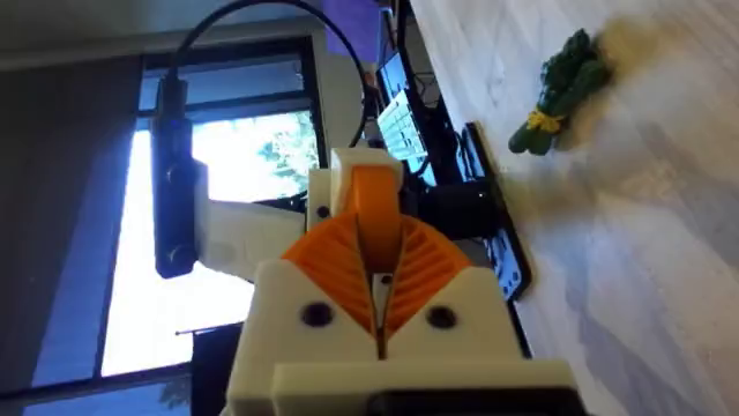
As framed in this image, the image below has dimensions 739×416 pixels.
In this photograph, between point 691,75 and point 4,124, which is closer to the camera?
point 691,75

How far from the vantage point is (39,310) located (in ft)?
7.637

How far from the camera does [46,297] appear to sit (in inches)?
92.95

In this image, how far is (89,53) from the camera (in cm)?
309.1

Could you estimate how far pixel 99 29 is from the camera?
2992mm

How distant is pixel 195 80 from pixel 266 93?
22.47 inches

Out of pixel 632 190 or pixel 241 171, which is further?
pixel 241 171

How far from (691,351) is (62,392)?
2761 millimetres

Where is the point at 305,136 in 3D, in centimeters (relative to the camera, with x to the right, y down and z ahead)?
(-50.7, -47.7, 310.5)

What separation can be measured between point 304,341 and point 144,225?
9.387ft

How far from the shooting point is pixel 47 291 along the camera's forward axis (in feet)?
7.790

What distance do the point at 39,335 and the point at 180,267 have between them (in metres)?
2.630

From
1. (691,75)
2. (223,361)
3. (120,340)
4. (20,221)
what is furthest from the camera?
(20,221)

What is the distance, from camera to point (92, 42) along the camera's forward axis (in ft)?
10.124

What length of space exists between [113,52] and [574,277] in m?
3.663

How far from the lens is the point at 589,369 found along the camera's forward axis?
1.032 ft

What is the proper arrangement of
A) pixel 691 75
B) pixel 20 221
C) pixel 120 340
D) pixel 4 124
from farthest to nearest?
pixel 4 124 > pixel 20 221 > pixel 120 340 > pixel 691 75

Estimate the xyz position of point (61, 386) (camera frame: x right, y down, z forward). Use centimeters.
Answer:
(-160.4, 94.9, 216.5)

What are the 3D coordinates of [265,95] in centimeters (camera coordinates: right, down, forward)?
(-82.3, -80.2, 317.9)

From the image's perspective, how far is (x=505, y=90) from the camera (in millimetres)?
395

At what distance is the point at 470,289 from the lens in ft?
0.470

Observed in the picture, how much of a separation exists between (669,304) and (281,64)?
11.069ft

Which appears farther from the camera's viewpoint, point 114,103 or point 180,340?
point 114,103
